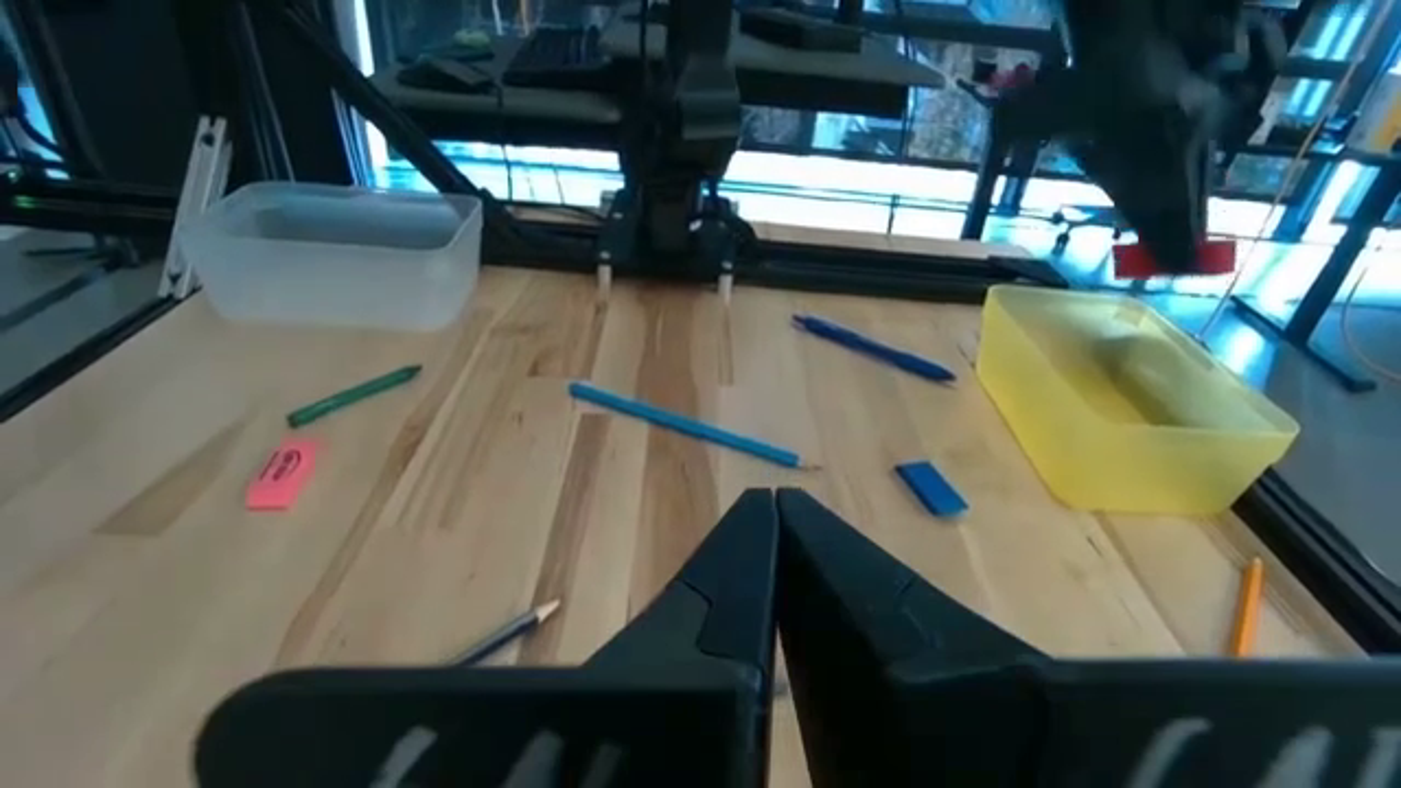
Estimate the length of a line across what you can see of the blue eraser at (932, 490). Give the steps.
Real span ≈ 4.5 cm
Edges: (907, 462), (956, 516)
Apparent span = √((956 − 907)² + (516 − 462)²) = 73 px
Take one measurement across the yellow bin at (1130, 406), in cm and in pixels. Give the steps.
Real span ≈ 19.9 cm
Edges: (983, 305), (1231, 503)
Apparent span = √((1231 − 983)² + (503 − 305)²) = 317 px
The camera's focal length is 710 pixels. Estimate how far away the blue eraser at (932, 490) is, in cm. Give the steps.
Depth = focal length × real span ÷ apparent span = 710 × 4.5 ÷ 73 = 43.8 cm
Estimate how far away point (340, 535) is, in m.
0.35
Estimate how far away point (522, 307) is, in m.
0.58
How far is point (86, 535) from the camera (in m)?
0.33
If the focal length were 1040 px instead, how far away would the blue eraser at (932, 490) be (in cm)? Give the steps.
Depth = focal length × real span ÷ apparent span = 1040 × 4.5 ÷ 73 = 64.1 cm
